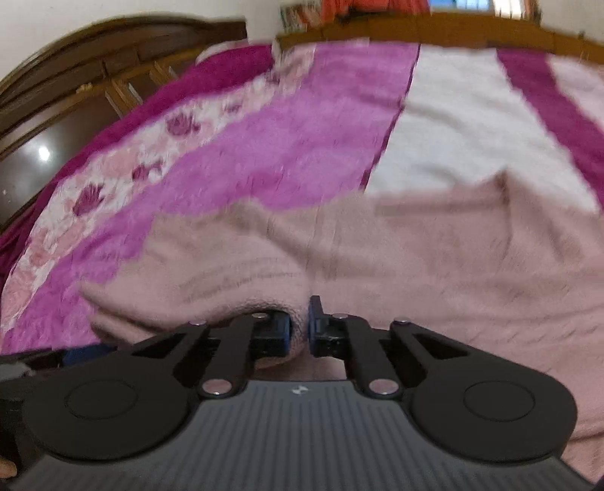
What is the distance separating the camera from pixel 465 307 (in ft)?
0.537

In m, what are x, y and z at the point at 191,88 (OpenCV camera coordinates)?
(-0.424, -0.562, 0.930)

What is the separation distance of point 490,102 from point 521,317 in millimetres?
563

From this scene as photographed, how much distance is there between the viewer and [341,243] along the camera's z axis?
0.836 feet

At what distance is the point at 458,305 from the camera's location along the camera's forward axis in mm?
166

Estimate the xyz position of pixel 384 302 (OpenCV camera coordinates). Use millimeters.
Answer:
(59, 47, 188)

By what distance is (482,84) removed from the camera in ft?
1.891

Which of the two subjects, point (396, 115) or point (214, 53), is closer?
point (396, 115)

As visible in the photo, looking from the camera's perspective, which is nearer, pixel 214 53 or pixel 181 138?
pixel 181 138

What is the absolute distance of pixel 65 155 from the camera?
2.602ft

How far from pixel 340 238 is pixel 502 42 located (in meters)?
2.091

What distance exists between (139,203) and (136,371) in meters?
0.513

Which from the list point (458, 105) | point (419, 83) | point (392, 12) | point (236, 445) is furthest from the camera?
point (392, 12)

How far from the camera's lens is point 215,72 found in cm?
104.4

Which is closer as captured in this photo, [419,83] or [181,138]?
[419,83]

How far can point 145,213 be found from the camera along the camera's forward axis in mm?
435

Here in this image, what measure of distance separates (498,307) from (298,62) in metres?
1.342

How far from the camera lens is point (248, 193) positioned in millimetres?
388

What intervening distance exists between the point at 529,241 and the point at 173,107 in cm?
103.8

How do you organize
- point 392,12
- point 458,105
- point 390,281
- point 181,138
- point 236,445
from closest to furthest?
point 236,445 → point 390,281 → point 458,105 → point 181,138 → point 392,12

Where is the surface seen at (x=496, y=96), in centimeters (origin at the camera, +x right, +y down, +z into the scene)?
(46.9, -33.3, 49.8)

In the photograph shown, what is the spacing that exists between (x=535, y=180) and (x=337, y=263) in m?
0.279

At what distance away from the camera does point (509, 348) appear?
0.127m
